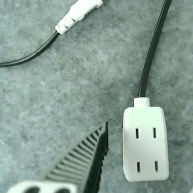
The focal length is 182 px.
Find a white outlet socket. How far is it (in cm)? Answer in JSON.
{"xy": [144, 142], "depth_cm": 10.9}
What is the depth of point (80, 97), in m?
0.127
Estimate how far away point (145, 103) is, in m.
0.115
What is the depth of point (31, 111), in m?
0.128
